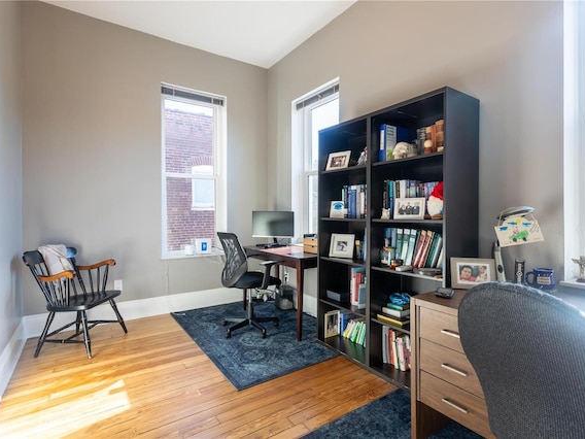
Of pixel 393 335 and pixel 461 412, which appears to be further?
pixel 393 335

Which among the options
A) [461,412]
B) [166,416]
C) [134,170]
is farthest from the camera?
[134,170]

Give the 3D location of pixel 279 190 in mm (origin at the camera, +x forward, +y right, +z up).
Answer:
(4000, -169, 386)

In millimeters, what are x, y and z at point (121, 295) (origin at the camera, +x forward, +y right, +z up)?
(3277, -1841, -812)

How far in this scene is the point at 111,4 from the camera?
2917 mm

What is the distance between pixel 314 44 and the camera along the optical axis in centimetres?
337

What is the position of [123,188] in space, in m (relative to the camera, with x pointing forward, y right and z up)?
(3.29, -1.83, 0.34)

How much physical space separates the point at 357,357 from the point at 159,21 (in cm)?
372

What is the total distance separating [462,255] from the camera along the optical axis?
1878 mm

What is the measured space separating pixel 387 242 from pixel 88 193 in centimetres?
295

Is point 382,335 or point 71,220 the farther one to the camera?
point 71,220

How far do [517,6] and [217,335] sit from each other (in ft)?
10.7

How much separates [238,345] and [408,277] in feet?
5.01

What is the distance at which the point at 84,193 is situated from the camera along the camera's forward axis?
310cm

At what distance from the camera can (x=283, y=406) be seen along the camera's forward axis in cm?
183

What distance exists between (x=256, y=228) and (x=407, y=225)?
189 cm

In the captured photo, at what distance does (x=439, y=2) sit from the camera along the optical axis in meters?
2.18

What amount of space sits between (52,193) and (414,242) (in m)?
3.29

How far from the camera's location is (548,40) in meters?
1.67

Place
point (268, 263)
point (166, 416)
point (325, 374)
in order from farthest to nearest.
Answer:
point (268, 263) → point (325, 374) → point (166, 416)

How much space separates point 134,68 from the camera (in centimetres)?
333

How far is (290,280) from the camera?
389 centimetres

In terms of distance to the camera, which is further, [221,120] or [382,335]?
[221,120]
